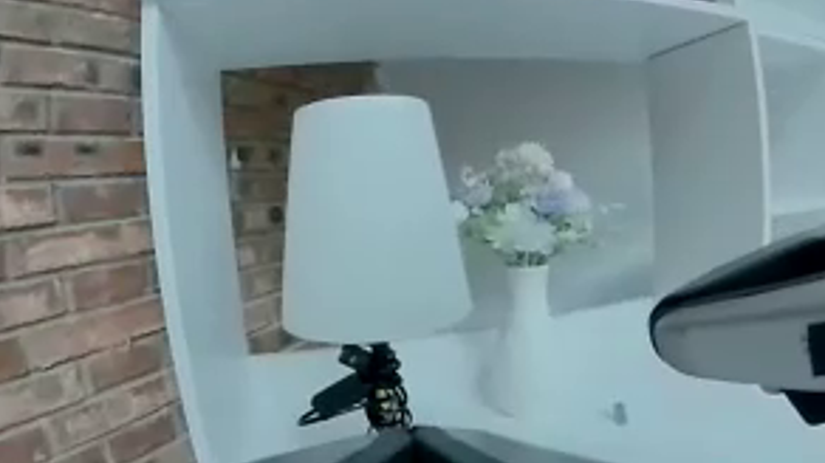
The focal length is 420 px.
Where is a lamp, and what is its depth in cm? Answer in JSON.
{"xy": [374, 266], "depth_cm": 28.4}
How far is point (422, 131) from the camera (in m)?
0.313
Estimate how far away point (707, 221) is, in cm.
55.7
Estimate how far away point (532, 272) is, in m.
0.506
